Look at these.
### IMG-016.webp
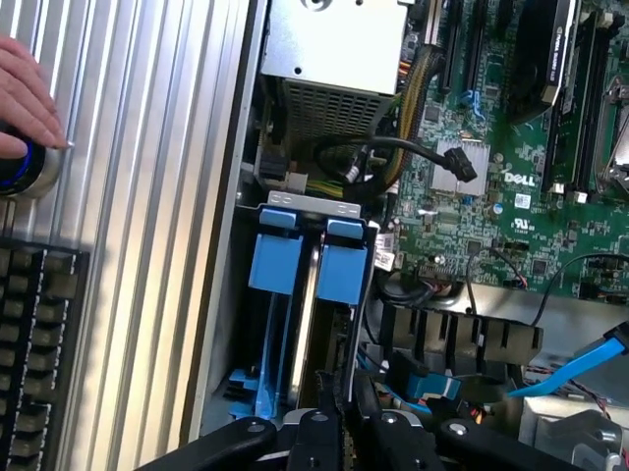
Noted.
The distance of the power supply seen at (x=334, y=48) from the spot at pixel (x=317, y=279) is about 0.11 m.
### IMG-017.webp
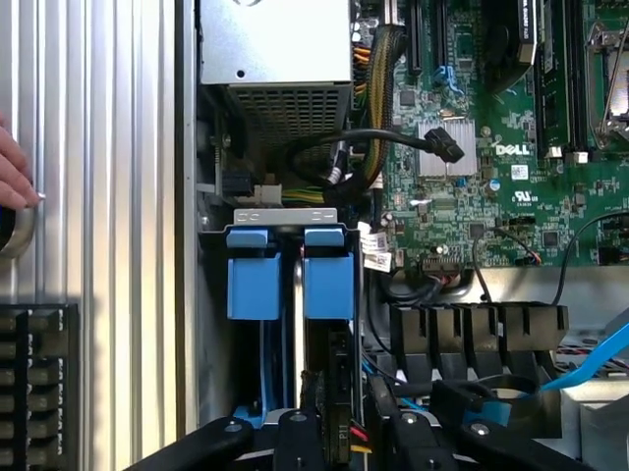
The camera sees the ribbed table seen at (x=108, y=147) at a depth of 0.33 m.
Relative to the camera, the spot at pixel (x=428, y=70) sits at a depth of 0.31 m.
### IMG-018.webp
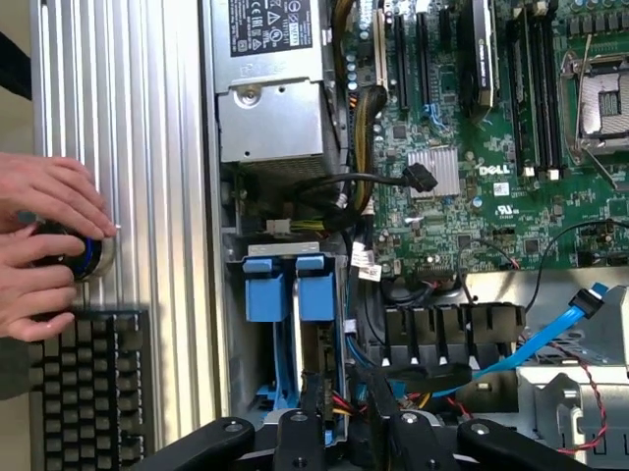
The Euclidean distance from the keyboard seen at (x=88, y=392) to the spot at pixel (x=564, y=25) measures 0.58 m.
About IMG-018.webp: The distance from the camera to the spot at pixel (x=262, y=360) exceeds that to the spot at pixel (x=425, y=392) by 0.09 m.
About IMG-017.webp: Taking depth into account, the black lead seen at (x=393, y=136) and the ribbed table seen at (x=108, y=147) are 0.25 m apart.
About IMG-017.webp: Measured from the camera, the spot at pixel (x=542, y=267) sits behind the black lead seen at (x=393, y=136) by 0.10 m.
